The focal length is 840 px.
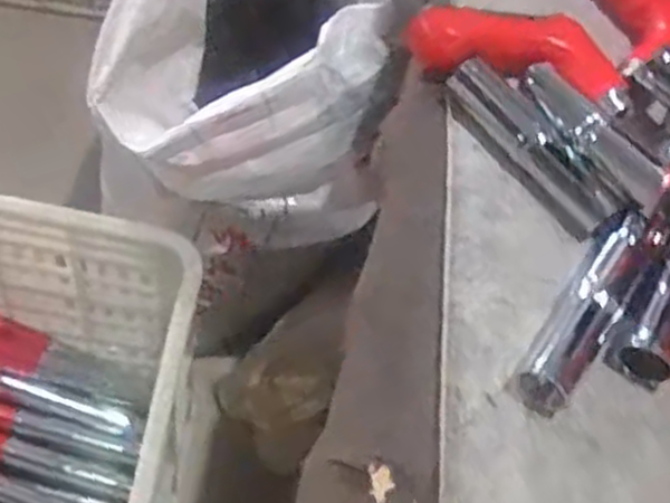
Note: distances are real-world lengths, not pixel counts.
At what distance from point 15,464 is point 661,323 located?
0.67 m

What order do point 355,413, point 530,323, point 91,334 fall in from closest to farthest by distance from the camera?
point 355,413 < point 530,323 < point 91,334

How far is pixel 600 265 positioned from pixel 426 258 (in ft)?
0.29

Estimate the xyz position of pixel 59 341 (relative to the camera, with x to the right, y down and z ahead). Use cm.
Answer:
(-30.5, 9.9, 92.6)

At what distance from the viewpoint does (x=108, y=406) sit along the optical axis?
3.038ft

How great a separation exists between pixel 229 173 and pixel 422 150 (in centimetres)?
28.1

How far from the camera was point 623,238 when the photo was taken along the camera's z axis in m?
0.46

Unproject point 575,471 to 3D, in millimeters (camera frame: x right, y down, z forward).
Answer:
(114, 104, 411)

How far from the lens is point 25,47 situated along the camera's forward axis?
142.4 centimetres

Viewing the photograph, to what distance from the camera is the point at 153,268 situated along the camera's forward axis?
31.19 inches

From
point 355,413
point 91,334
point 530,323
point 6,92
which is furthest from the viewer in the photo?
point 6,92

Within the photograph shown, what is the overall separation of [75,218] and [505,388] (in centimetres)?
46.3

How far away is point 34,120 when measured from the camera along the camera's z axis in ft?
5.08

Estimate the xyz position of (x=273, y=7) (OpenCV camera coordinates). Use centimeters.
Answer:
(-8.0, -31.3, 106.8)

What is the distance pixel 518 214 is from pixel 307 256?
462 millimetres

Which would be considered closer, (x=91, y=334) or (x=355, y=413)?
(x=355, y=413)

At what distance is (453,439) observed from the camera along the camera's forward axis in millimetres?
405

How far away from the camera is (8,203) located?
747mm

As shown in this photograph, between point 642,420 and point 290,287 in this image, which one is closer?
point 642,420

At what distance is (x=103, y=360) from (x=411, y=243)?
0.60 m

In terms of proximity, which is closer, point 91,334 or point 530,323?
point 530,323

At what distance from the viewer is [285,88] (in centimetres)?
71.0

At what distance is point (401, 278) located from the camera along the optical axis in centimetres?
45.4
